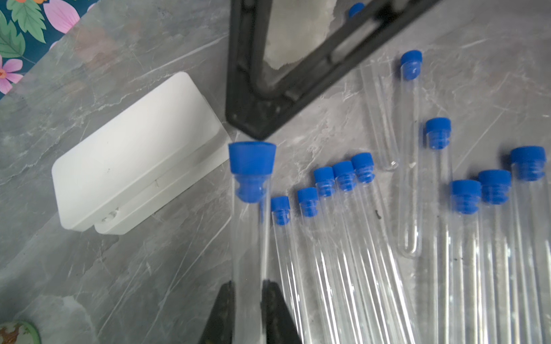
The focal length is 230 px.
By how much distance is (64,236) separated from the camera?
8.41 inches

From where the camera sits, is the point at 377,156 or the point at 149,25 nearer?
the point at 377,156

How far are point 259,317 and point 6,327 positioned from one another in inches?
9.44

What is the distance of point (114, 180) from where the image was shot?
16.2cm

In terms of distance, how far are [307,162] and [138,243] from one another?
0.17 metres

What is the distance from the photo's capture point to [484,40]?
0.695 feet

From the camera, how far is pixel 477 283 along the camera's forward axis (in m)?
0.16

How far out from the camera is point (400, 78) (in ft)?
0.69

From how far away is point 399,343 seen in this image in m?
0.16

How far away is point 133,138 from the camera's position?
171 millimetres

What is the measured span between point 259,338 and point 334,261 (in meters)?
0.08

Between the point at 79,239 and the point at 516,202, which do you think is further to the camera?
the point at 79,239

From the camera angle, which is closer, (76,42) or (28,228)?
(28,228)

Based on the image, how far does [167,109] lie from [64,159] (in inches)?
3.90

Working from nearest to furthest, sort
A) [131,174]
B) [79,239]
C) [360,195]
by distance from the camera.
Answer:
[131,174]
[360,195]
[79,239]

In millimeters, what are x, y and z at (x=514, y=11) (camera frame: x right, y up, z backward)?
(208, 132, -215)

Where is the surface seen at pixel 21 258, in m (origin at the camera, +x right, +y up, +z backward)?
(-0.267, -0.085, -0.213)

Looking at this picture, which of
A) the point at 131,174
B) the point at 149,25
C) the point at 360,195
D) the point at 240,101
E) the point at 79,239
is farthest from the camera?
the point at 149,25

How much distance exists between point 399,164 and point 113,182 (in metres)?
0.23

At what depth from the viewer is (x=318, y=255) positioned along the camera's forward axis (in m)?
0.18

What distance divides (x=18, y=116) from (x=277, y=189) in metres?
0.38

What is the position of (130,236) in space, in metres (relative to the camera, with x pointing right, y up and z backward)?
(-0.139, -0.057, -0.204)

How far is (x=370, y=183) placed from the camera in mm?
189
